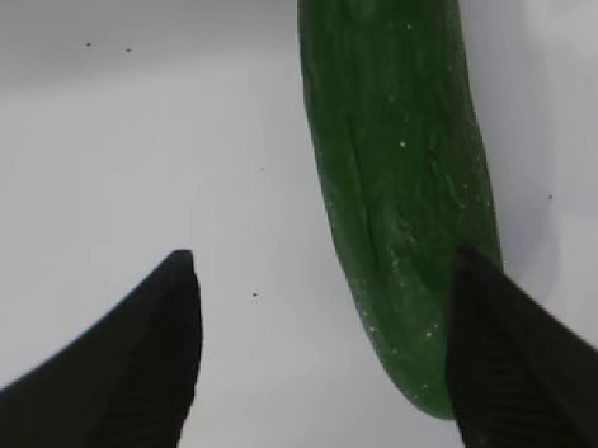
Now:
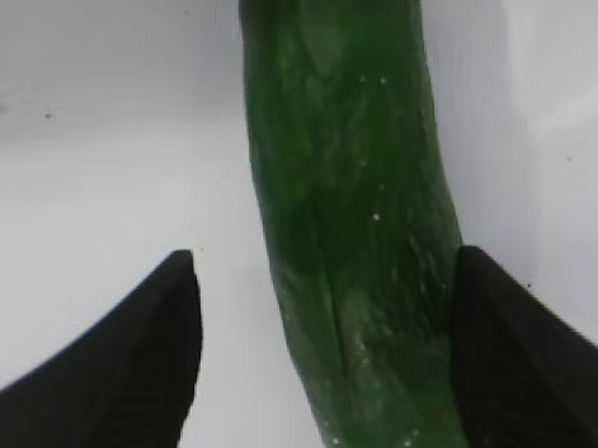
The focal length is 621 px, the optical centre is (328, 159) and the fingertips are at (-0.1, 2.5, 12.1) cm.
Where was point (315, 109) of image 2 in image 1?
[353, 51]
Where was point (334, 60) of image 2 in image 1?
[369, 7]
